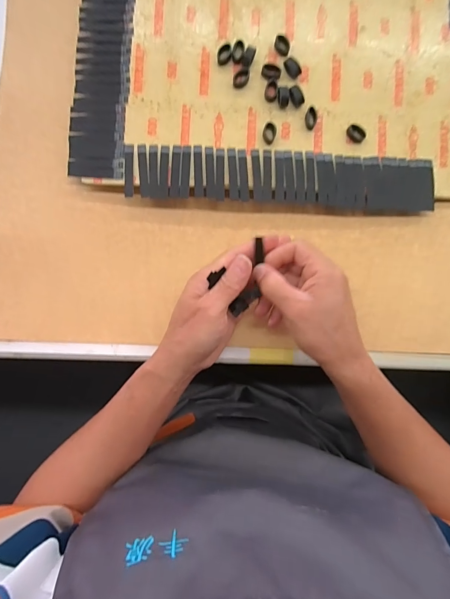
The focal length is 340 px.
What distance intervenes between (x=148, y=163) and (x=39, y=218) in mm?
134

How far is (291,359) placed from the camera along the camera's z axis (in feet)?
1.198

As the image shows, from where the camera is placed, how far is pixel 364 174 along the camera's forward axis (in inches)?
14.64

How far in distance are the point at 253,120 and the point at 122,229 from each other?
18.7cm

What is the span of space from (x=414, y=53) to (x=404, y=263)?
0.239 m

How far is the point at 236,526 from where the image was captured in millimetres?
225

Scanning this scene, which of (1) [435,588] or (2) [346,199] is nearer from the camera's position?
(1) [435,588]

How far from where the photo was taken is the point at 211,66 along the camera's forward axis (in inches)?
14.67

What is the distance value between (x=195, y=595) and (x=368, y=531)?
120 millimetres

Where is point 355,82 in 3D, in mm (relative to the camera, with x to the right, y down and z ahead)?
(146, -242, 379)

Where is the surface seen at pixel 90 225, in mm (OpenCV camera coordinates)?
(-150, -82, 377)

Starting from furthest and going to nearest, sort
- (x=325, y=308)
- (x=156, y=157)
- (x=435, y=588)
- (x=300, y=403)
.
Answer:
1. (x=300, y=403)
2. (x=156, y=157)
3. (x=325, y=308)
4. (x=435, y=588)

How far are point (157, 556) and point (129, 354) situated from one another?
0.195m

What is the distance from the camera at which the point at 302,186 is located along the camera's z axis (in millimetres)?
366

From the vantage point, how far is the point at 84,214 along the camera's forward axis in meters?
0.375

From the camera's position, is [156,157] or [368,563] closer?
[368,563]

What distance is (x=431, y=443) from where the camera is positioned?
30.9cm

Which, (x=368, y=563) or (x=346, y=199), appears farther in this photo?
(x=346, y=199)

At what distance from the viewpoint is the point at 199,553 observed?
208 mm

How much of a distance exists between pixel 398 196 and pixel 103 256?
1.093ft

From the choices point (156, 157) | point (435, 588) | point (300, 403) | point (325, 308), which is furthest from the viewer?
point (300, 403)

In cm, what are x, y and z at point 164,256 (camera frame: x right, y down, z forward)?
(-6.6, -4.7, 37.5)

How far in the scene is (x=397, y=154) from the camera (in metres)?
0.379
